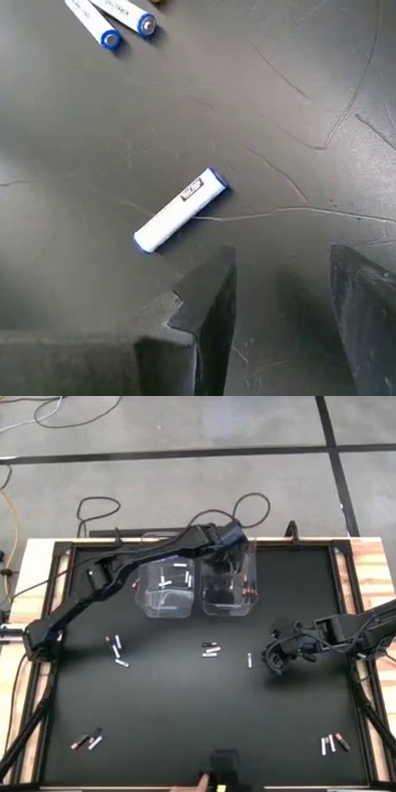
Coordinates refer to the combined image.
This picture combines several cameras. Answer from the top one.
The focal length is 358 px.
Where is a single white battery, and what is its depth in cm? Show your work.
Pixel: (179, 209)
Edge pixels: (139, 246), (219, 176)
Apparent size = sqrt((219 - 139)**2 + (246 - 176)**2) = 106 px
True size ~ 4.3 cm
Distance = focal length * true size / apparent size = 358 * 4.3 / 106 = 14.5 cm
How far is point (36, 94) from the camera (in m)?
0.195
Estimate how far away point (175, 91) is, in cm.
16.4
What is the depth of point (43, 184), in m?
0.180
